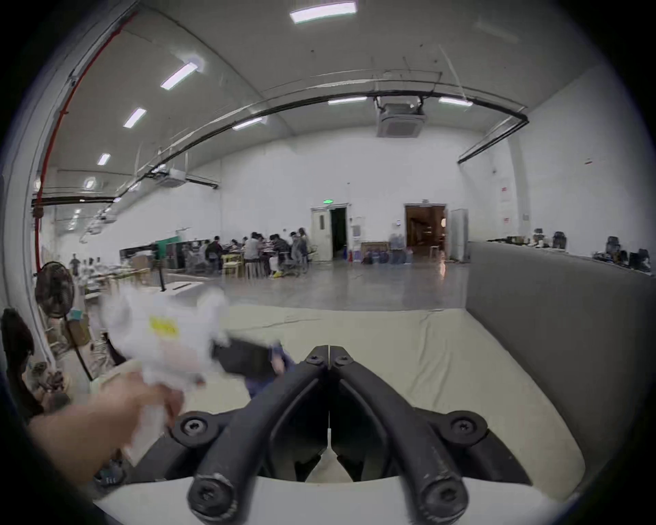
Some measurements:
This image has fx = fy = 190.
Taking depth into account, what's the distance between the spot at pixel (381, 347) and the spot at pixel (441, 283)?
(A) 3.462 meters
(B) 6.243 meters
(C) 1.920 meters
A

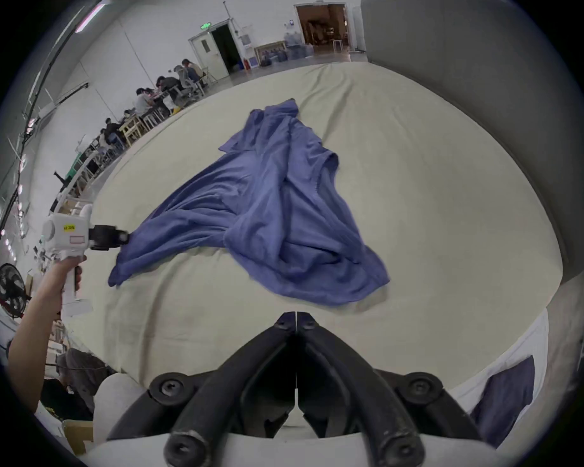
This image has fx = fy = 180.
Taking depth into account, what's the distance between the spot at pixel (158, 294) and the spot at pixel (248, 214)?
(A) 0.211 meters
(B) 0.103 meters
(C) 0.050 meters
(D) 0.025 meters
A

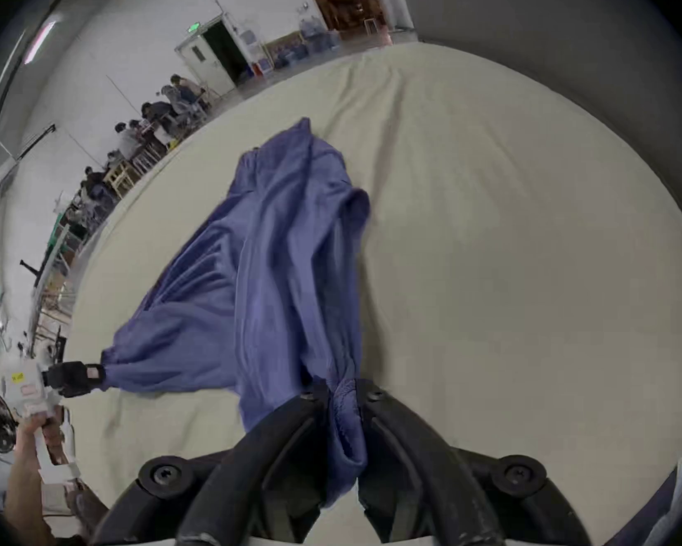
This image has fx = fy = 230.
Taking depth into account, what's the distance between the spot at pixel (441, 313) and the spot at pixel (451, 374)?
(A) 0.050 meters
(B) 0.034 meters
A

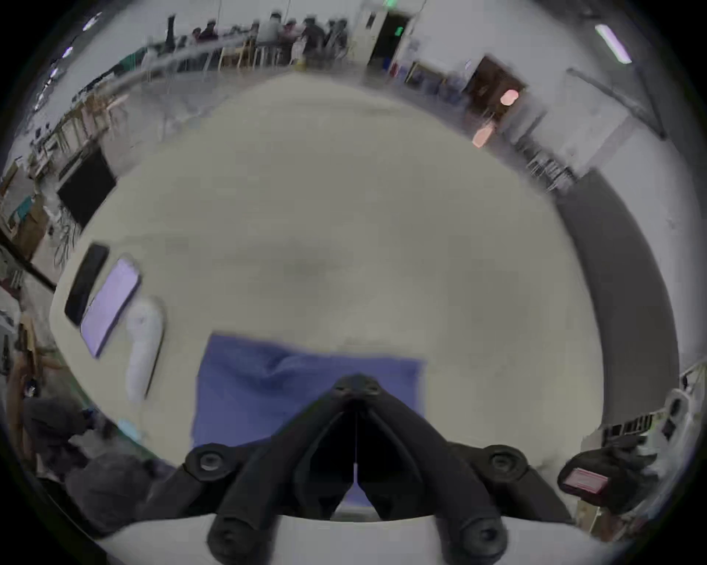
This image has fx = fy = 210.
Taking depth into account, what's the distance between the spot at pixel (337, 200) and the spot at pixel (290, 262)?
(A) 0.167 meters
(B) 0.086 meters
A

